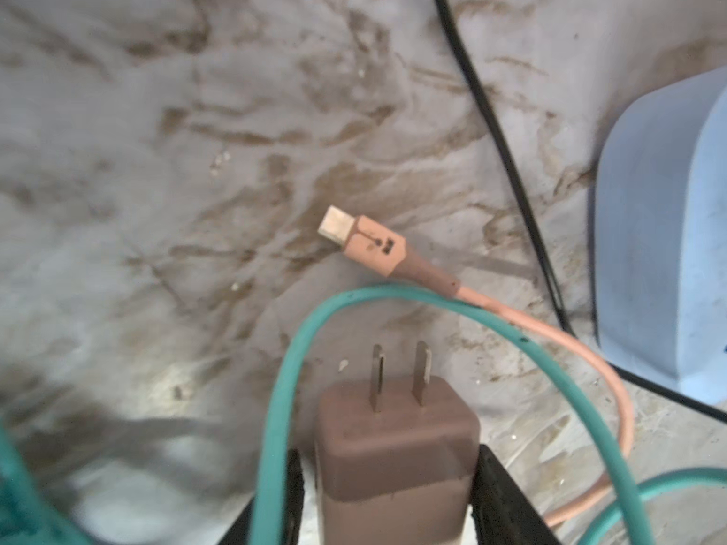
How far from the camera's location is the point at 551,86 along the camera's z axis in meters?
0.092

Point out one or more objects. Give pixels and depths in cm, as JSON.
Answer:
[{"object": "brownish-pink two-prong wall adapter", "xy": [396, 446], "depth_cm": 7.5}]

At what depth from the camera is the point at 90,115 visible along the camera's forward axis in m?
0.069

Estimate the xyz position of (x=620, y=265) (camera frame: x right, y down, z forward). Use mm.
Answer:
(82, -2, 96)

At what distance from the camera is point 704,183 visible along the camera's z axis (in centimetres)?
7.6

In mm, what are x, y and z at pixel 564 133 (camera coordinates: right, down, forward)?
(63, -40, 96)

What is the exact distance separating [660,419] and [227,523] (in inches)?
7.29

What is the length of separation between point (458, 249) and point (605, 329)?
0.065 m

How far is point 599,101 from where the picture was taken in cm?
9.7

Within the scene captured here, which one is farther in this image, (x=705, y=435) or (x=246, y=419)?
(x=705, y=435)

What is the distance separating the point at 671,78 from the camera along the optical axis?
0.335 feet

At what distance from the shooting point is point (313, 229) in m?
0.083

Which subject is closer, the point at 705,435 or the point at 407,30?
the point at 407,30

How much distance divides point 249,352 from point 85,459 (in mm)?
45

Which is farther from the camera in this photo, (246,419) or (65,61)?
(246,419)

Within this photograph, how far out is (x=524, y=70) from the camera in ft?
0.293

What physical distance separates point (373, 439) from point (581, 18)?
12.3 cm

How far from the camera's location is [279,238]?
0.268 feet
